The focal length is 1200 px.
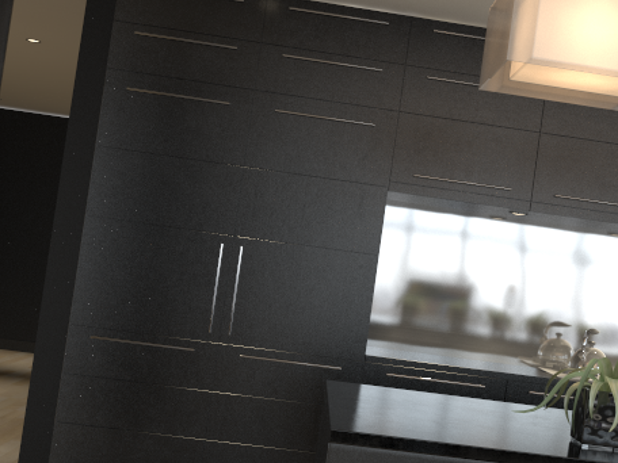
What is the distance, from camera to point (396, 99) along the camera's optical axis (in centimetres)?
592

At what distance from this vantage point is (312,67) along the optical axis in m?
5.92

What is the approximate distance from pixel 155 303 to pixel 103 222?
462 mm

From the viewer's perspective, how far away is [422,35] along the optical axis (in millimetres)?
5929

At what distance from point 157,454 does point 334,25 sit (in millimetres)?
2259

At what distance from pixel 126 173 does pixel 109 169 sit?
0.09m

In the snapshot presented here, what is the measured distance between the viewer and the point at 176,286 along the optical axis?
232 inches

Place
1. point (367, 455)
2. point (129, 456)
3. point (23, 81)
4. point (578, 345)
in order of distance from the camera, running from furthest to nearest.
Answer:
point (23, 81) > point (578, 345) > point (129, 456) > point (367, 455)

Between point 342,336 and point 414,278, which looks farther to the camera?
point 414,278

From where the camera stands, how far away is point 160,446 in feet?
19.3

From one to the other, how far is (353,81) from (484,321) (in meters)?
1.59

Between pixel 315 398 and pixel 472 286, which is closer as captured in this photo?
pixel 315 398

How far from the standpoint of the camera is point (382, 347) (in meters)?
6.58

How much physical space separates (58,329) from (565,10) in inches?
139

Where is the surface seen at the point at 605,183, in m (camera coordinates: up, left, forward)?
(0.24, -1.49, 5.90)

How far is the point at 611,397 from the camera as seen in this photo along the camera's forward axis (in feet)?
9.90

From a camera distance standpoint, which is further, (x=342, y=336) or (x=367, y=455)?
(x=342, y=336)

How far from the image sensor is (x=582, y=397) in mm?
3063

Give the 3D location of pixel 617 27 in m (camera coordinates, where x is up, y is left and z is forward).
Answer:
(0.54, -0.82, 3.11)

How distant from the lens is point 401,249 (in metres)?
6.59

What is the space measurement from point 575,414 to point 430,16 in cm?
320

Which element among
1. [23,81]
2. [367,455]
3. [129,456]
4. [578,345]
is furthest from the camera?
[23,81]

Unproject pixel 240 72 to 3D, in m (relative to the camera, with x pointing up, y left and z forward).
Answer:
(0.78, 0.33, 5.93)
